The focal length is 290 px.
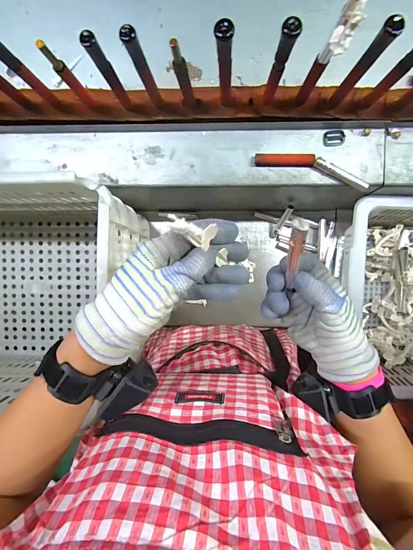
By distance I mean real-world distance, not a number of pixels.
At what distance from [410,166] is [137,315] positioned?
0.487 metres

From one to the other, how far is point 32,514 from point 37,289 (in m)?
0.544

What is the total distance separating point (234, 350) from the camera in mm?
434

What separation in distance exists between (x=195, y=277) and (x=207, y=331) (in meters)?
0.285

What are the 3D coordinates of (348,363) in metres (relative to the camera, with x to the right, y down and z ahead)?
(0.154, 0.096, 0.311)

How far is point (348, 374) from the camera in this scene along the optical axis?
12.34 inches

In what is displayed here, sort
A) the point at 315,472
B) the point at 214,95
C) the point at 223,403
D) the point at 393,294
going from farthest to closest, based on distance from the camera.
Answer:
1. the point at 393,294
2. the point at 214,95
3. the point at 223,403
4. the point at 315,472

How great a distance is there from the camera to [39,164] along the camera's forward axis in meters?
0.475

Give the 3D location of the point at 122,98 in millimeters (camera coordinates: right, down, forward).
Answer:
(-121, -253, 411)

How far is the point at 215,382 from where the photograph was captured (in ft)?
1.160

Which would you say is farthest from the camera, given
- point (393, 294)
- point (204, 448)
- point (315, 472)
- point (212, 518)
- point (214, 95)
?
point (393, 294)

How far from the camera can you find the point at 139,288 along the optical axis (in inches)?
9.03

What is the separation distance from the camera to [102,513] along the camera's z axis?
196 mm

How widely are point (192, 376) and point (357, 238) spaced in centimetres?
37.6

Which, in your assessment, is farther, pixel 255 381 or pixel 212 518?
pixel 255 381

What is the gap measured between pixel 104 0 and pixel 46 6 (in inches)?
3.68

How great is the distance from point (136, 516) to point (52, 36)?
24.98 inches

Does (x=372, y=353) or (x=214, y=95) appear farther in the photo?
(x=214, y=95)

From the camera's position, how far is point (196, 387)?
13.28 inches

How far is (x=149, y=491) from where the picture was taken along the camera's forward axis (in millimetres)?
211

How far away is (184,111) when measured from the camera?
1.464 feet

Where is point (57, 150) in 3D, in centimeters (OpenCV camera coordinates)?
(-24.5, -20.5, 47.1)

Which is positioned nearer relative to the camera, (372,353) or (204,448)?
(204,448)
